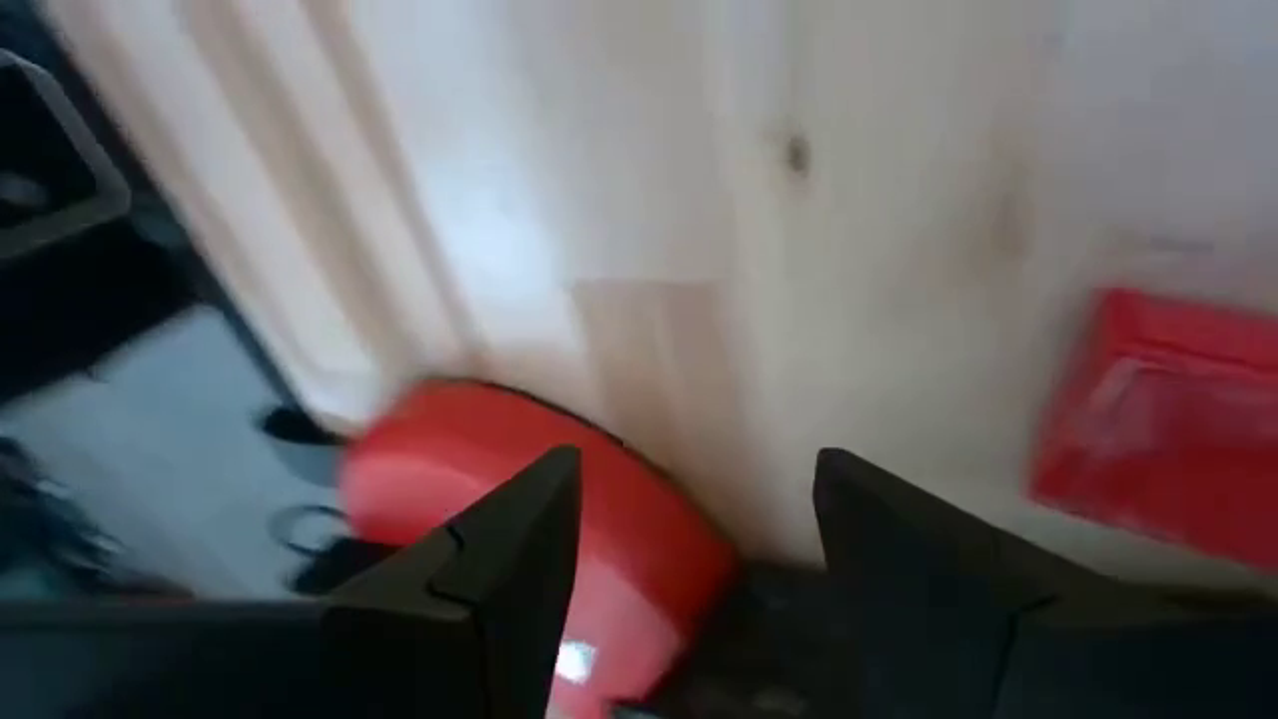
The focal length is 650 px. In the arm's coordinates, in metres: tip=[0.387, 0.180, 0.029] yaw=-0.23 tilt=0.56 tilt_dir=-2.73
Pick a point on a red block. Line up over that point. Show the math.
Red block: pixel (1171, 432)
Going straight down, the gripper lands at: (772, 346)
Offset right in the picture ≈ 0.063 m
Offset up in the picture ≈ 0.016 m (as if seen from straight overhead; perspective puts the point's pixel below the landing spot)
Picture right, in the arm's axes = (cos(yaw), sin(yaw)) = (cos(-0.23), sin(-0.23)) = (0.974, -0.228)
Picture up, in the arm's axes = (-sin(yaw), cos(yaw)) = (0.228, 0.974)
Move = offset right × picture right + offset up × picture up = 0.063 × (0.974, -0.228) + 0.016 × (0.228, 0.974) = (0.065, 0.001) m
Target = tip + move = (0.387, 0.180) + (0.065, 0.001) = (0.452, 0.181) m
Length of the move = √(0.065² + 0.001²) = 0.065 m
Already lined up (within 0.02 m)? 0.065 ≥ 0.02, so no
